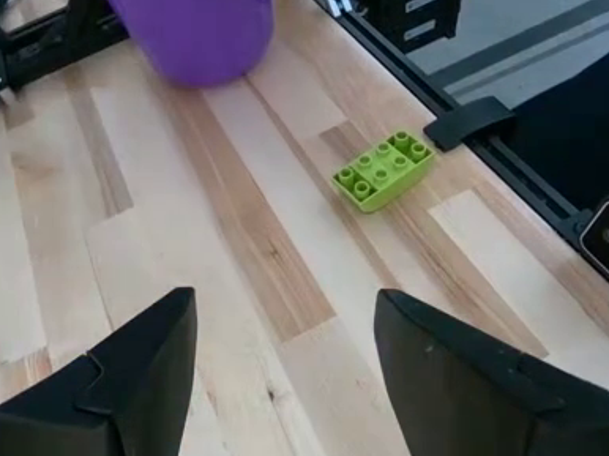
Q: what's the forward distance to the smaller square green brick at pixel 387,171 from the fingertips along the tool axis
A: The smaller square green brick at pixel 387,171: 230 millimetres.
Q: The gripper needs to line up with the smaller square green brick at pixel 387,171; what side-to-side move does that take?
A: Something like 82 millimetres to the right.
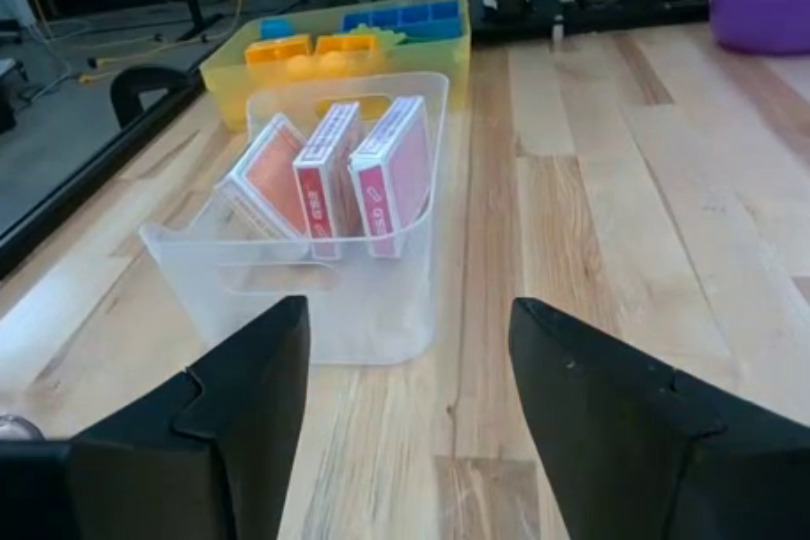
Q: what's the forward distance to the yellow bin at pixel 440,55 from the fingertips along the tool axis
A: The yellow bin: 421 millimetres.
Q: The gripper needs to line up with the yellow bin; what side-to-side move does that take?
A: Something like 55 millimetres to the right.
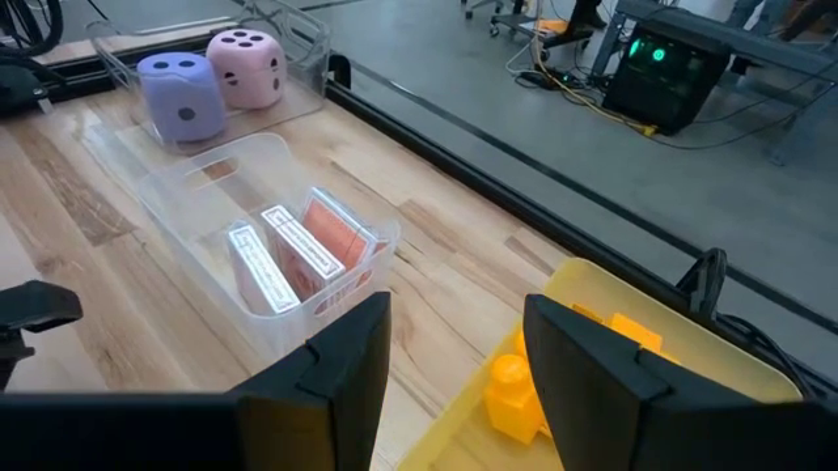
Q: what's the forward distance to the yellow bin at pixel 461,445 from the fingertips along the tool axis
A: The yellow bin: 142 millimetres.
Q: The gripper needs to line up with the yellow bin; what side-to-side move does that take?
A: Something like 20 millimetres to the right.
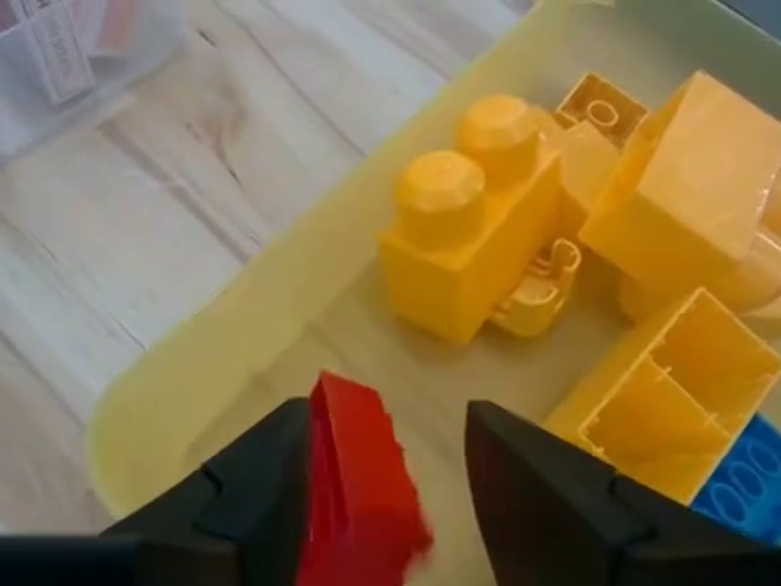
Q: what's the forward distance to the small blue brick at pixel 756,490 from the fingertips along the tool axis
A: The small blue brick at pixel 756,490: 54 millimetres.
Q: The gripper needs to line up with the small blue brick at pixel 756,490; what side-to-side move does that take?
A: Something like 120 millimetres to the right.
